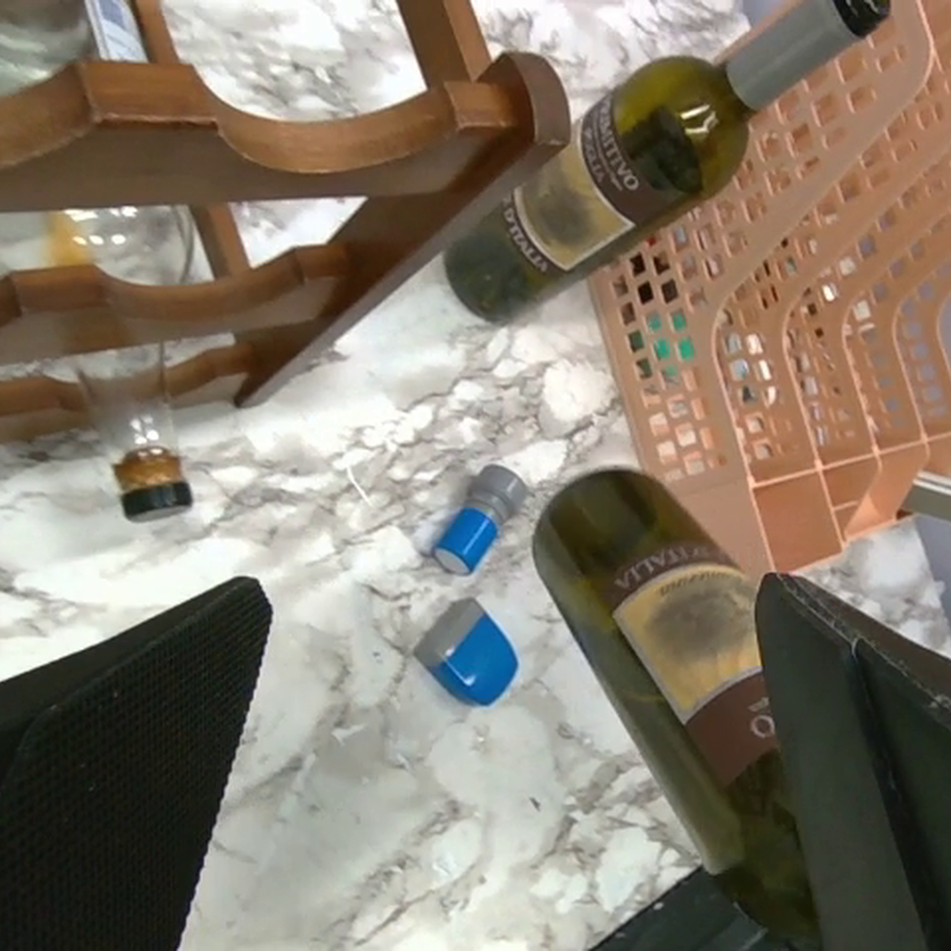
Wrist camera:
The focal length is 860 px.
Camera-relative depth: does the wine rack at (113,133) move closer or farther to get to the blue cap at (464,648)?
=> farther
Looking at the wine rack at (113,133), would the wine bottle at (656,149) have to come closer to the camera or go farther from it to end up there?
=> closer
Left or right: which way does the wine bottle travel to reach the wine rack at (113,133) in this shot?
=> left
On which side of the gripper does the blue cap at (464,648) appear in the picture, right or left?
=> left
